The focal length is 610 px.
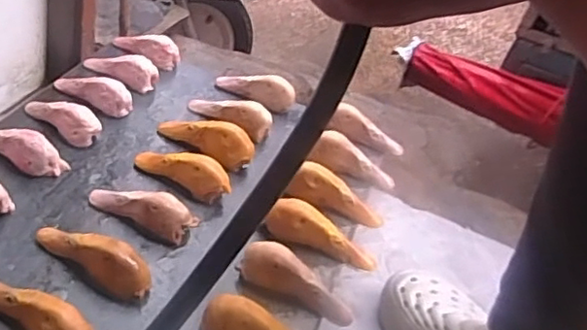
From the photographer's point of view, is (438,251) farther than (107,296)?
Yes

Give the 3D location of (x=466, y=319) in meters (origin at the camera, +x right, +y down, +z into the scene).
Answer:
(0.177, 0.168, 0.736)

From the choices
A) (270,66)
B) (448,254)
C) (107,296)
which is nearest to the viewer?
(107,296)

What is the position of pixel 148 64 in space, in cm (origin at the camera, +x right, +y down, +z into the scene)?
(-23.2, -16.0, 93.6)

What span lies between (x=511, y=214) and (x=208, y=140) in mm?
710

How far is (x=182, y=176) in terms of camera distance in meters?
0.782

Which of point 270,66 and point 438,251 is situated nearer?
point 438,251

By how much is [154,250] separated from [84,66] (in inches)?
16.45

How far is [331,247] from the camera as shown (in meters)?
0.767

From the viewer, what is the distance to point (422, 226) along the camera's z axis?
0.974m

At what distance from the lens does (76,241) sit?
2.094 feet

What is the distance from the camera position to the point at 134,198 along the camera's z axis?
711mm

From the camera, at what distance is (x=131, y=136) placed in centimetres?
85.3

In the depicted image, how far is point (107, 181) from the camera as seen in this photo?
768 mm

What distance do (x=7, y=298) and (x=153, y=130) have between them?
1.233 ft

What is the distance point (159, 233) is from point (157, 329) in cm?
44.8

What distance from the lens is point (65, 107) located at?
798mm

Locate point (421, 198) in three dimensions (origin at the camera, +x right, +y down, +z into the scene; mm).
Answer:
(234, 64, 1297)

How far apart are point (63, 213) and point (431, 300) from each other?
1.460ft

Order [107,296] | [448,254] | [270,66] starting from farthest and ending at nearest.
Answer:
[270,66], [448,254], [107,296]

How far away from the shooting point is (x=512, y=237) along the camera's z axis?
126.2 cm

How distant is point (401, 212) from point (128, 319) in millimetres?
503
